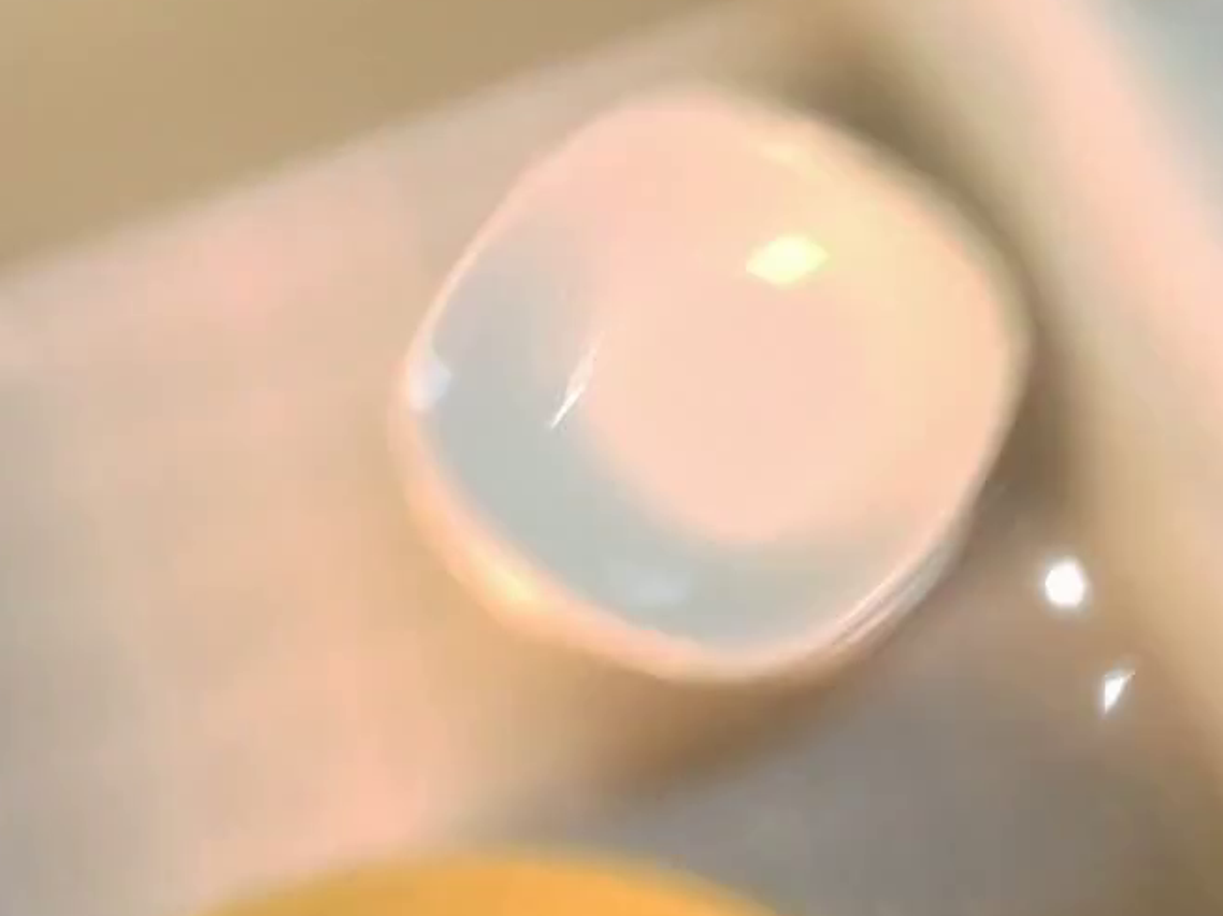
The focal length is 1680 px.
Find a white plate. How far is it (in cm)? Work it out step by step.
Location: (715, 365)
Edge pixels: (587, 649), (828, 129)
Size in the image = sqrt((828 - 587)^2 + (649 - 129)^2) = 573 px
True size: about 12.9 cm
Depth = focal length * true size / size in the image = 1680 * 12.9 / 573 = 37.8 cm
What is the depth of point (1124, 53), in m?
0.333
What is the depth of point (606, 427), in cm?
38.1
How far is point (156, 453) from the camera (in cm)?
46.0
